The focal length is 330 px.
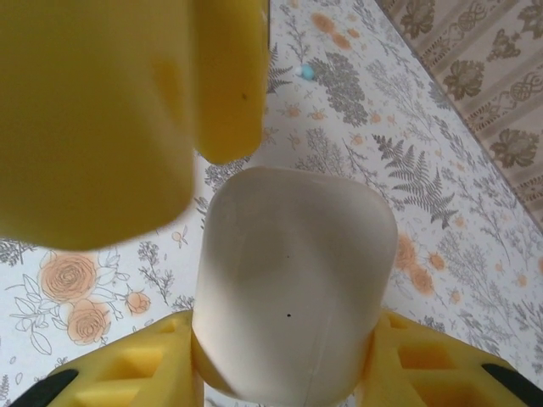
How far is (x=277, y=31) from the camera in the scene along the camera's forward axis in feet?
1.537

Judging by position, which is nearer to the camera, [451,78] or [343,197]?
[343,197]

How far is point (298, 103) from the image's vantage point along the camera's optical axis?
1.407ft

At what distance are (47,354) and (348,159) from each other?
1.176ft

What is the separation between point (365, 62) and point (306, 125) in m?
0.185

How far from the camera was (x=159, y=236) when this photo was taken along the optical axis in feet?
0.990

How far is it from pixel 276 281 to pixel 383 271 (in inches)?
0.89

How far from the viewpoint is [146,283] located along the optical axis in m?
0.283

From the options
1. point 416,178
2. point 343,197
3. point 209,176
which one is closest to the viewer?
point 343,197

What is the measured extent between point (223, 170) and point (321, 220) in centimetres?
29.4

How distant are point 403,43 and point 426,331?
0.620 metres

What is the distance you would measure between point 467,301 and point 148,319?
364 millimetres

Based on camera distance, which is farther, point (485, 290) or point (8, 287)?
point (485, 290)

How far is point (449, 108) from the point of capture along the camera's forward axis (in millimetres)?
548

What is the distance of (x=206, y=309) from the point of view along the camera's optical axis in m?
0.073

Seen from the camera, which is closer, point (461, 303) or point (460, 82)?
point (461, 303)

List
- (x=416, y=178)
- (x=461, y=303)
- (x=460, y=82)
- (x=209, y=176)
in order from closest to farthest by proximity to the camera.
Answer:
(x=209, y=176), (x=461, y=303), (x=416, y=178), (x=460, y=82)

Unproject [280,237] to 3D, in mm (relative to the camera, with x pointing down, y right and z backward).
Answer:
(7, 1, -68)

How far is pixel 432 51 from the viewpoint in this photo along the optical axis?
59.0 centimetres

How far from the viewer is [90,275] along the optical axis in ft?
0.886

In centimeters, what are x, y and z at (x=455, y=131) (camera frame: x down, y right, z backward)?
(-11.6, 29.2, -53.0)

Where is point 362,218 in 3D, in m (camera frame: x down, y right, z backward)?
(0.003, 0.018, -0.068)

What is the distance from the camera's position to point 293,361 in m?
0.073
